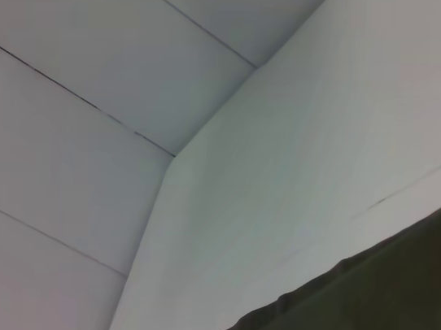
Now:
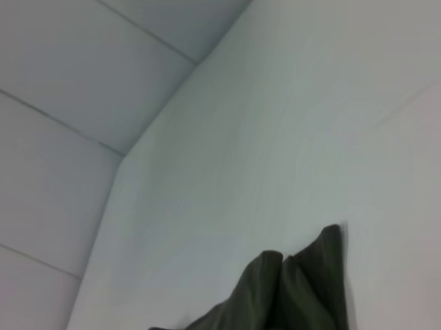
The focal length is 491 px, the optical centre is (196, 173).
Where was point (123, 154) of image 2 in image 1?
[172, 154]
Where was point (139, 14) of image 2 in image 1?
[202, 15]
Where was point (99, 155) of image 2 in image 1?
[149, 154]
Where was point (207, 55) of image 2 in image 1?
[267, 60]
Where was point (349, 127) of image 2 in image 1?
[434, 149]
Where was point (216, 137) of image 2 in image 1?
[275, 146]
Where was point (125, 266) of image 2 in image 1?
[173, 269]
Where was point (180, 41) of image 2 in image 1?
[240, 45]
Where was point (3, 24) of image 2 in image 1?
[67, 20]
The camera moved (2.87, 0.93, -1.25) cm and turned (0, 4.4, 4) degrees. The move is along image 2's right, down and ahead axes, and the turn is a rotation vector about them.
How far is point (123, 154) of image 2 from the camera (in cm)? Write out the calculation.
Match in image 1: (172, 154)
Lens distortion: small
Corrected for the turn = (172, 154) rotated by (0, -4.4, -4) degrees = (133, 157)
Shift in x = 133 - 123 = 10 px
Pixels from centre = 133 - 196 = -63 px
Depth = (focal length * move right - pixels from centre * move ahead) / shift = (491 * 2.87 - (-63) * (-1.25)) / 10 = (1409.17 - 78.75) / 10 = 1330.42 / 10 = 133.0 cm
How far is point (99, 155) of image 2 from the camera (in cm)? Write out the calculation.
Match in image 1: (149, 154)
Lens distortion: small
Corrected for the turn = (149, 154) rotated by (0, -4.4, -4) degrees = (109, 158)
Shift in x = 109 - 99 = 10 px
Pixels from centre = 109 - 196 = -87 px
Depth = (focal length * move right - pixels from centre * move ahead) / shift = (491 * 2.87 - (-87) * (-1.25)) / 10 = (1409.17 - 108.75) / 10 = 1300.42 / 10 = 130.0 cm
